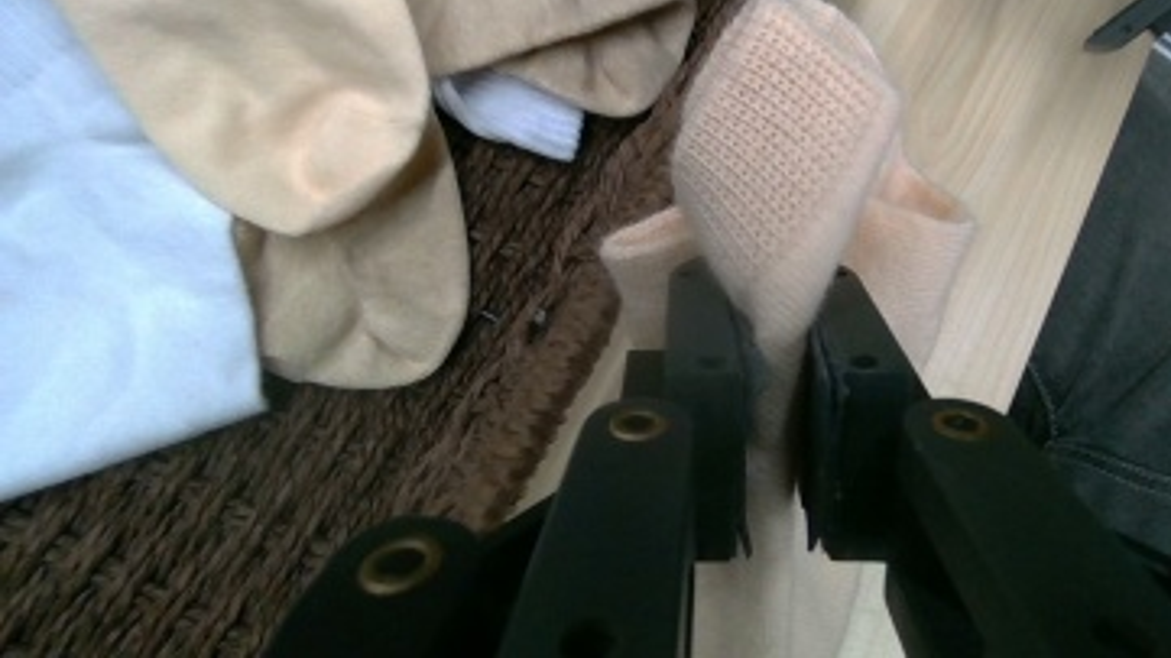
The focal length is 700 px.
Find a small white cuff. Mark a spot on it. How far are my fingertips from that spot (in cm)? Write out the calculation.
Where the fingertips would meet: at (751, 309), depth ≈ 11.2 cm
Small white cuff: at (507, 118), depth ≈ 21.6 cm
Forward = object depth − fingertip depth = 21.6 − 11.2 = 10.4 cm
Right of the fingertips ≈ -6.5 cm
Down from the fingertips ≈ -5.3 cm
Straight-line distance = √(forward² + right² + down²) = √(10.4² + (-6.5)² + (-5.3)²) = 13.4 cm
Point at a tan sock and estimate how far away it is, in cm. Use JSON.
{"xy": [306, 59], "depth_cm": 19.2}
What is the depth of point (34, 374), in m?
0.174
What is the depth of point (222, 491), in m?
0.187
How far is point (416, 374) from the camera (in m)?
0.198
